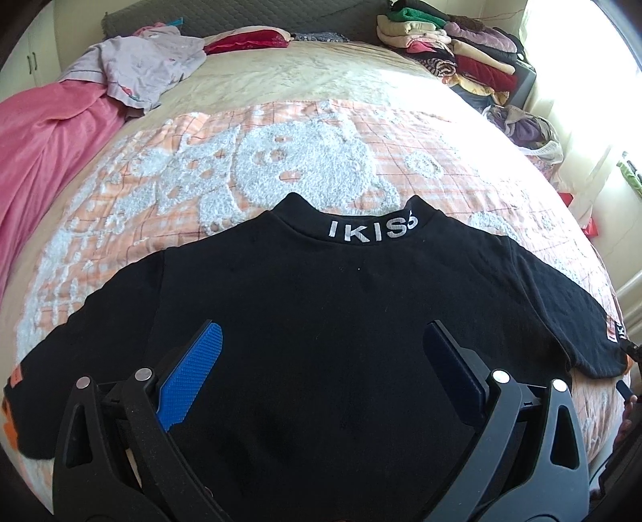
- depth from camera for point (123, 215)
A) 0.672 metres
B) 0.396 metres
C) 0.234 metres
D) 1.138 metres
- C
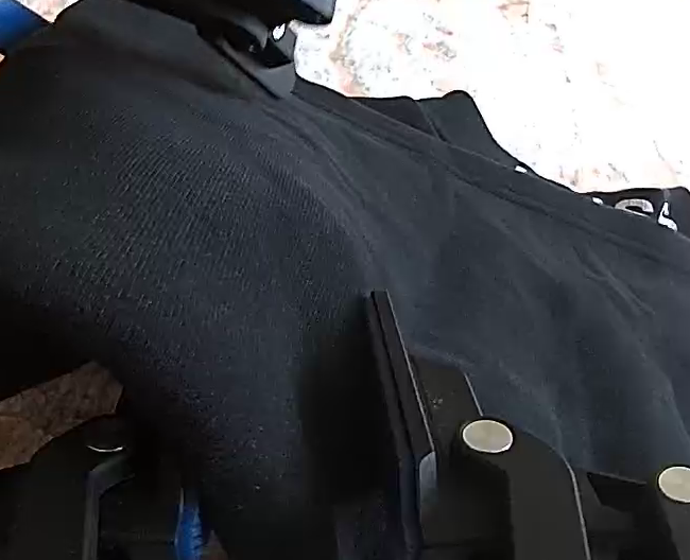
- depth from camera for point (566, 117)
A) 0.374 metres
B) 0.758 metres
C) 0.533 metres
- A
